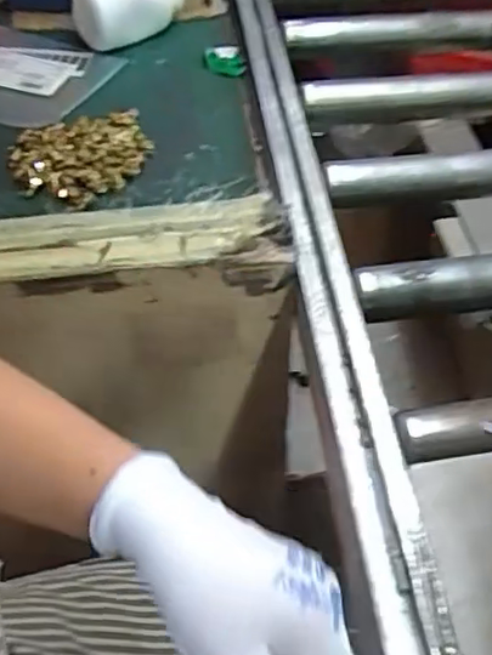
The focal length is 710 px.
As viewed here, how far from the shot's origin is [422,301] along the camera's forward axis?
59.5 centimetres

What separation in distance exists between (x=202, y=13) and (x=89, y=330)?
0.455 m

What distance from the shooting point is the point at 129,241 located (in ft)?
1.913

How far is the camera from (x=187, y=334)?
63.2 cm

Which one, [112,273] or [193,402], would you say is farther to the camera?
[193,402]

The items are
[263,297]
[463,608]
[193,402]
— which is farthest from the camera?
[193,402]

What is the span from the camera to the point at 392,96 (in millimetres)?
804

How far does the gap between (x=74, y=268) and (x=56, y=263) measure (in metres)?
0.015

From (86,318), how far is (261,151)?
0.723 ft

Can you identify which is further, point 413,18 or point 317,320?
point 413,18

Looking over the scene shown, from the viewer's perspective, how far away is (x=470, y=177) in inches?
27.46

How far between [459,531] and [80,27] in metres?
0.669

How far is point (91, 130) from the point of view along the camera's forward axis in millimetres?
665

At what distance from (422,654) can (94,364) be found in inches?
14.49

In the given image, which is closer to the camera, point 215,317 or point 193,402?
point 215,317

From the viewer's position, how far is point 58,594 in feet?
1.966

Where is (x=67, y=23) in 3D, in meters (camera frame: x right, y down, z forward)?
(-0.199, -0.344, 0.830)

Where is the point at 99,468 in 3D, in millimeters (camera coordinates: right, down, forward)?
(-67, 66, 341)

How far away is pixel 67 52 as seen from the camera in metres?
0.793

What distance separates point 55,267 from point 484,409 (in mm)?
342

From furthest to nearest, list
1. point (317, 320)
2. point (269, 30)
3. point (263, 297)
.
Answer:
point (269, 30)
point (263, 297)
point (317, 320)

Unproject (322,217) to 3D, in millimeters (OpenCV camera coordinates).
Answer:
(69, -97, 625)

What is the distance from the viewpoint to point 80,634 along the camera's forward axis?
1.896ft
